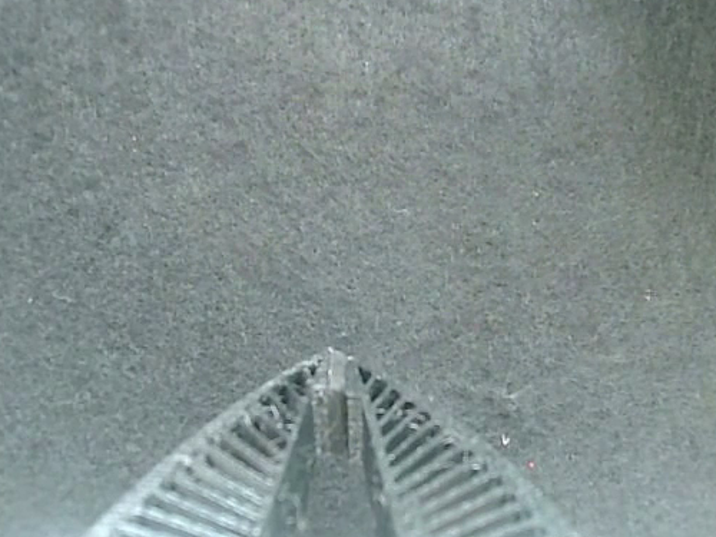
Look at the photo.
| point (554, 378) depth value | 14 cm |
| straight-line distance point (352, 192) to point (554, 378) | 6 cm |
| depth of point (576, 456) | 14 cm |
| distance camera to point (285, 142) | 16 cm |
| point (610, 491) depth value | 14 cm |
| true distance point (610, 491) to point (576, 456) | 1 cm |
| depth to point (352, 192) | 15 cm |
